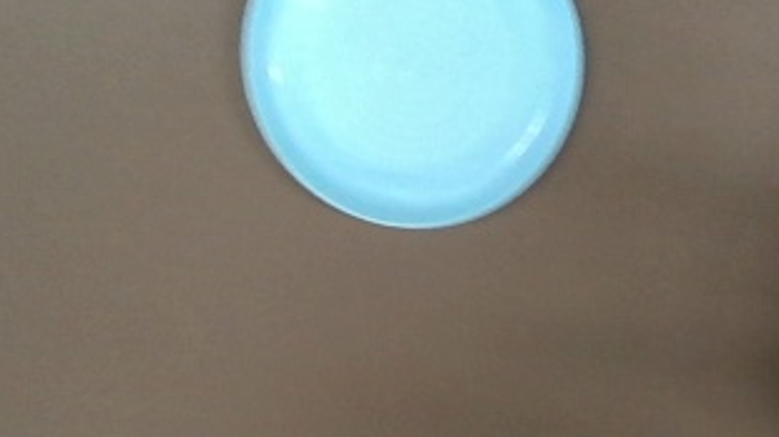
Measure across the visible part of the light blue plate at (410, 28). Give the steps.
Actual span ≈ 18.9 cm
Edge pixels: (242, 56), (581, 56)
Span in pixels = 581 - 242 = 339 px
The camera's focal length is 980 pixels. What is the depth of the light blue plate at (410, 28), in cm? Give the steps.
Distance = focal length × actual span / span in pixels = 980 × 18.9 / 339 = 54.6 cm
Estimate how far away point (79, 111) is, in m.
0.55
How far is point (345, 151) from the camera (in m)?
0.57
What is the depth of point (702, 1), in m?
0.57
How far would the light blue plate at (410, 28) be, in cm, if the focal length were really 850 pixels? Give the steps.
Distance = focal length × actual span / span in pixels = 850 × 18.9 / 339 = 47.4 cm
